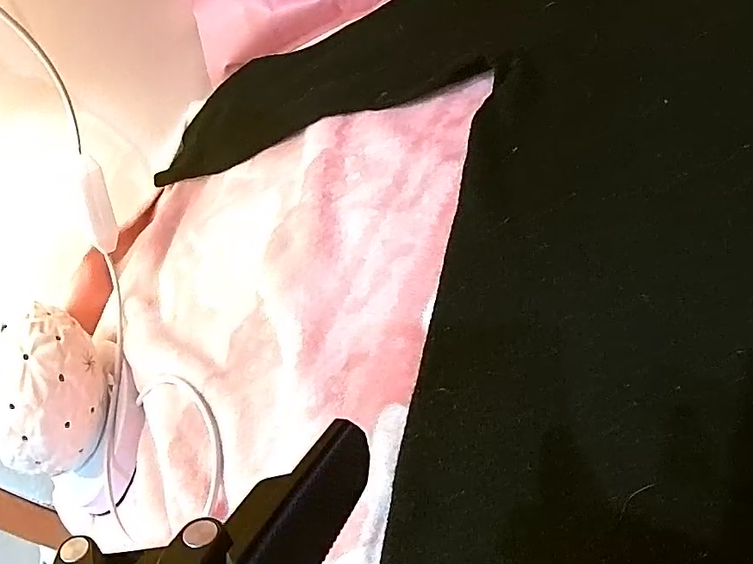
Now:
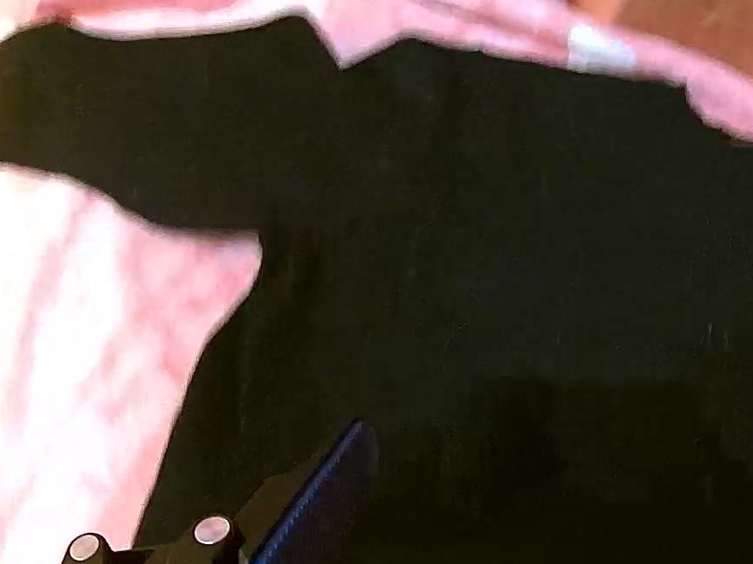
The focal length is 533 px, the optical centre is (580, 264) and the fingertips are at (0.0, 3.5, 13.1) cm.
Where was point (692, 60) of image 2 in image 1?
out of view
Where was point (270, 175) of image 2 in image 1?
[478, 37]
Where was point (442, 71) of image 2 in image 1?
out of view
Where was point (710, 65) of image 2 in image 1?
out of view
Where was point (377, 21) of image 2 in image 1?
out of view
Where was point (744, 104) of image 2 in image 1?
out of view
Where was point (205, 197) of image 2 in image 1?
[438, 68]
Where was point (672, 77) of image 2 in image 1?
out of view
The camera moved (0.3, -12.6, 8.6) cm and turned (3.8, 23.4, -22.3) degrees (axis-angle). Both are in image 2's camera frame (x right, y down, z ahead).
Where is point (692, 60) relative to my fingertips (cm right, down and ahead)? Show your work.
Same point in image 1: out of view, so can't triangulate
Depth ~ 31.6 cm
Right of the camera ~ 7.1 cm
Down from the camera ~ -13.0 cm
From the fingertips = (right, down, depth) - fingertips = (7.1, -13.0, 31.6) - (0.0, 3.5, 13.1) = (7.1, -16.5, 18.5) cm
If I closed now, would that point be between the fingertips? no
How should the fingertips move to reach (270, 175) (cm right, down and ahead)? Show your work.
Same point in image 1: (478, 37)
Lens distortion: too large to triangulate
Depth ~ 20.2 cm
Right of the camera ~ -13.5 cm
Down from the camera ~ -3.9 cm
From the fingertips = (right, down, depth) - fingertips = (-13.5, -3.9, 20.2) - (0.0, 3.5, 13.1) = (-13.5, -7.4, 7.1) cm
If I closed now, would that point be between the fingertips? no
